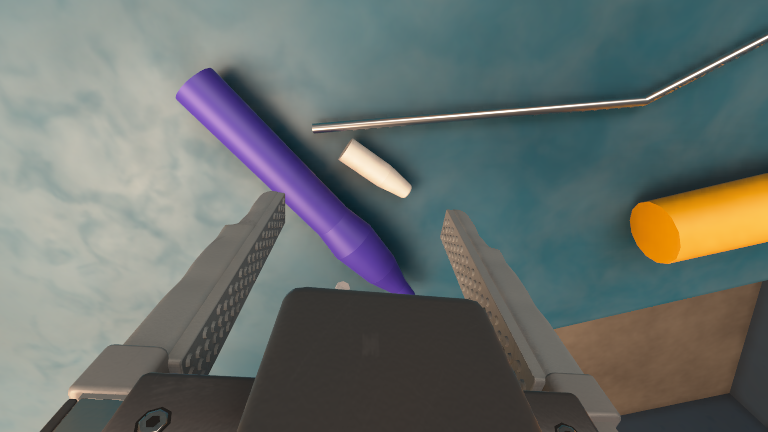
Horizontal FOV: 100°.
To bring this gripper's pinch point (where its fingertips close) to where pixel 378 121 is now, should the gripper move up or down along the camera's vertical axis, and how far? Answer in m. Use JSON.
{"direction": "up", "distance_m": 0.057}

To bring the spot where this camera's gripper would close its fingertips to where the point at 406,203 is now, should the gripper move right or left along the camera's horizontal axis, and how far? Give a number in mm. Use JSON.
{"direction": "right", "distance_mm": 25}

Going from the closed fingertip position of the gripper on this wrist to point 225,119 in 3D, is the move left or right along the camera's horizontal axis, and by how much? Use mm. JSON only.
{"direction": "left", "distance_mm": 76}

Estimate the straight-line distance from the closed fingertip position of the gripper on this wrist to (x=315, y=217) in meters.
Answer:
0.047

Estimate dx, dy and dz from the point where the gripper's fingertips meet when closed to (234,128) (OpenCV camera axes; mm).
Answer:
(-72, -48, 10)

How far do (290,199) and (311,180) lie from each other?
0.017 meters

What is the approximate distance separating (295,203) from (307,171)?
0.021 metres

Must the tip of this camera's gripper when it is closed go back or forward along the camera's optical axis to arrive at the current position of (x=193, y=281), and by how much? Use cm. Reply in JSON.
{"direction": "back", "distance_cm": 7.4}

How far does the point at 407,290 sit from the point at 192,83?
182mm

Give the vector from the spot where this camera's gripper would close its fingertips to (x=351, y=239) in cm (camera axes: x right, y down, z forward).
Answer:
(-1.1, 1.5, 4.0)

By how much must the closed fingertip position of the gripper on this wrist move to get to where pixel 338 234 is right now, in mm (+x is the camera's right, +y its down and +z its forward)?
(-20, 12, 38)

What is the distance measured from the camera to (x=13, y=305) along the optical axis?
25.5 cm

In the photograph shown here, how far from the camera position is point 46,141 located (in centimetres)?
20.3

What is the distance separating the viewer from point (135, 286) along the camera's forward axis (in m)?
0.252

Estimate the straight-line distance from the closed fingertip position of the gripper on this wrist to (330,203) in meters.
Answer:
0.044

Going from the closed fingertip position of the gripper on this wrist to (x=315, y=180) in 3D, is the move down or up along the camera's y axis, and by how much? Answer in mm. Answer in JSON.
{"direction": "up", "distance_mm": 22}

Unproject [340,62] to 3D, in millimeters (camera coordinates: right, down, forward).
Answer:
(-25, -89, 190)

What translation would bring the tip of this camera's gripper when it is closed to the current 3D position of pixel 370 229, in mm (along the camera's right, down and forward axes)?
(0, 9, 50)

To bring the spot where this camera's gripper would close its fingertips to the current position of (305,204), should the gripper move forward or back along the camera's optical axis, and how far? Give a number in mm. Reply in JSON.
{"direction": "forward", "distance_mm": 30}

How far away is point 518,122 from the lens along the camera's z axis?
210mm
